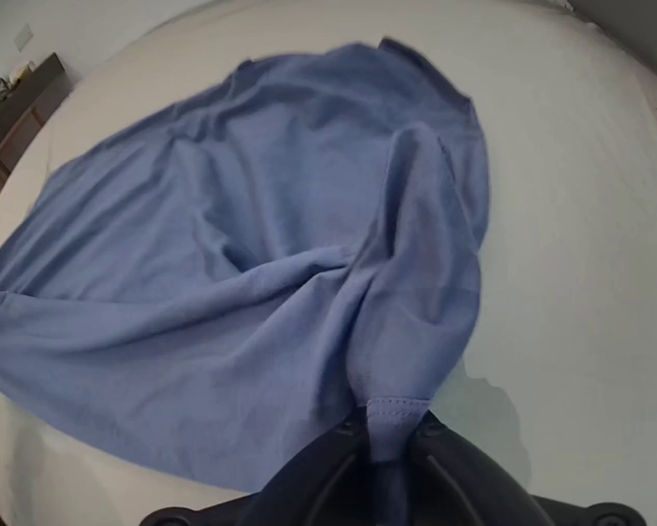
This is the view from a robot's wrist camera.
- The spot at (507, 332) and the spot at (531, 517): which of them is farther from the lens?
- The spot at (507, 332)
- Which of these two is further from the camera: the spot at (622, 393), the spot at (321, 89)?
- The spot at (321, 89)
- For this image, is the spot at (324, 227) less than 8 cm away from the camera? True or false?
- False
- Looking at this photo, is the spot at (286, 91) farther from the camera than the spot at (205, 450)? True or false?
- True
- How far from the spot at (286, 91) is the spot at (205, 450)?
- 30.2 cm
